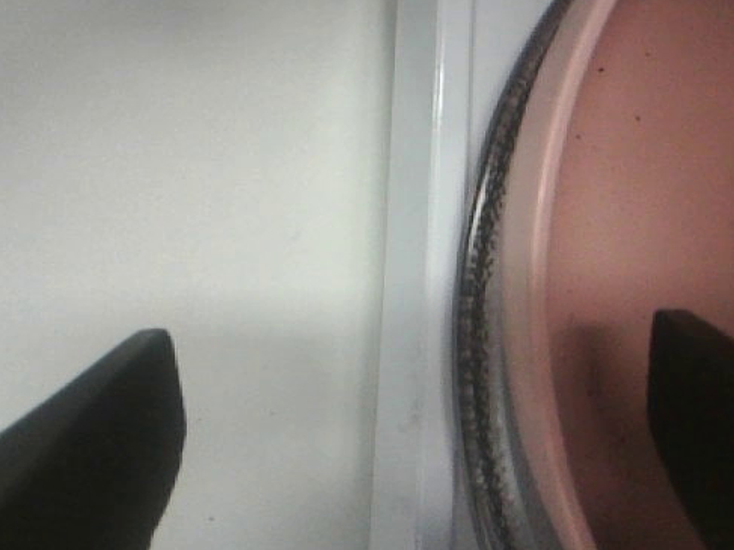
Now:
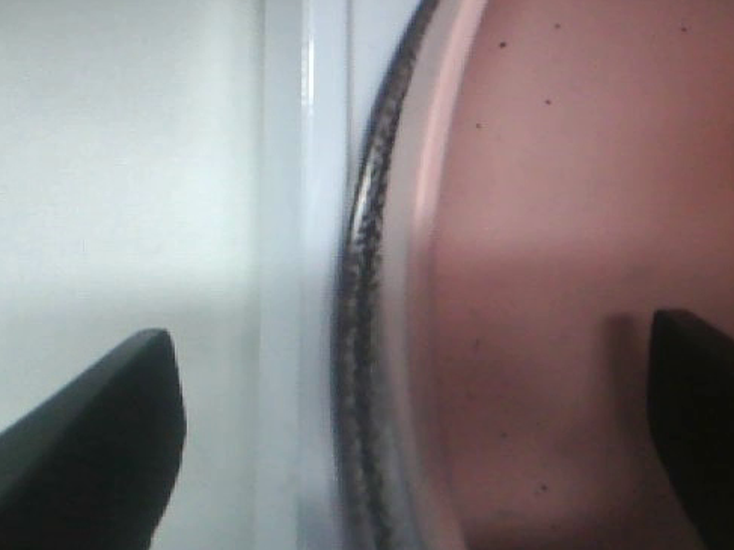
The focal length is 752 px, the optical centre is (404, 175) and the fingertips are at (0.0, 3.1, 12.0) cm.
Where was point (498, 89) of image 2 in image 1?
[593, 107]
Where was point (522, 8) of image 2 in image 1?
[619, 39]
